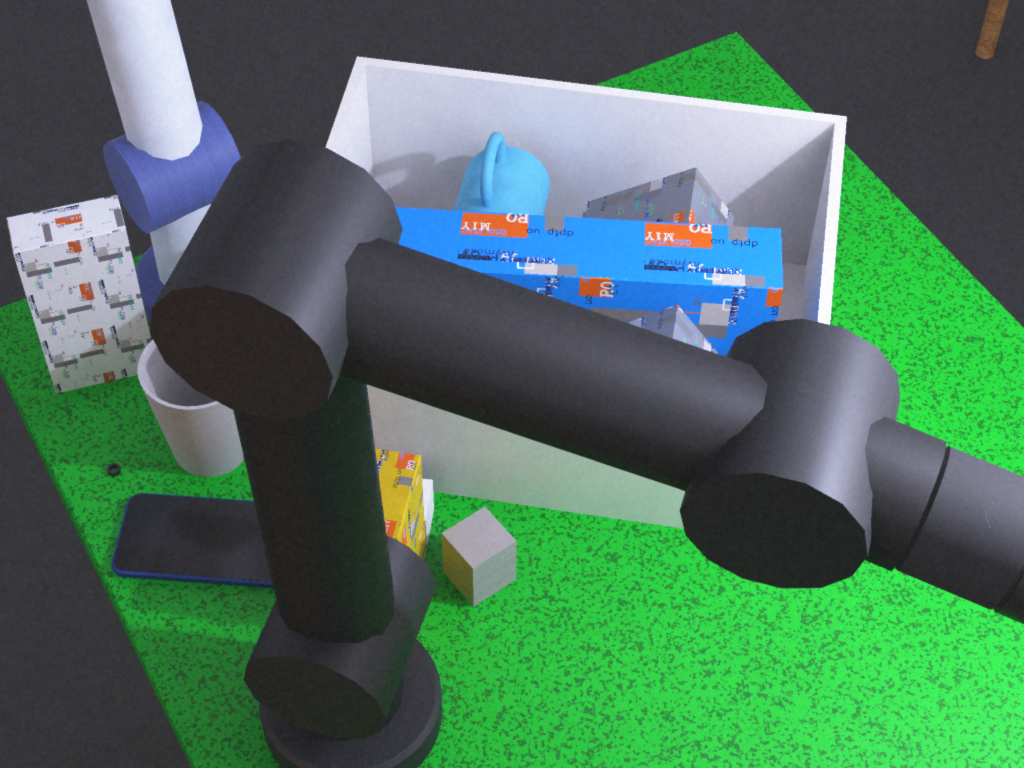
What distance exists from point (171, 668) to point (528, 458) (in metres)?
0.30

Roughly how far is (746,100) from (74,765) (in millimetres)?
1042

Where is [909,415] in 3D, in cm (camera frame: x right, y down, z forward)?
(32.3, 2.6, 144.2)

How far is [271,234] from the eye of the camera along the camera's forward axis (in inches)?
34.09

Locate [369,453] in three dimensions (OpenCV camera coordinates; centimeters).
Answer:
(-8.1, 4.0, 100.9)

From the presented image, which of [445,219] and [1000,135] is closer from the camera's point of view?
[445,219]

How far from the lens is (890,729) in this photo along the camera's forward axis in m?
1.26

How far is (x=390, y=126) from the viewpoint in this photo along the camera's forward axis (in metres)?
1.50

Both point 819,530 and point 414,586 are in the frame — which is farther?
point 414,586

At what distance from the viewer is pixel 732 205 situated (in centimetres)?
150.1

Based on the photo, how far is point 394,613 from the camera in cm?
114.8

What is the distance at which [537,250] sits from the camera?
1290 millimetres

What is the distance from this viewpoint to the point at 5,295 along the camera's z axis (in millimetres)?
2429

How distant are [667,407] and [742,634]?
1.513 feet

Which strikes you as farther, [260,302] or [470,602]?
[470,602]

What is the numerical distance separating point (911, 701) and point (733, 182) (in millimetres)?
457

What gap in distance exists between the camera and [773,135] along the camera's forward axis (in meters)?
1.43

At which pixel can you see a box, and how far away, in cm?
[82,291], 136.9 cm
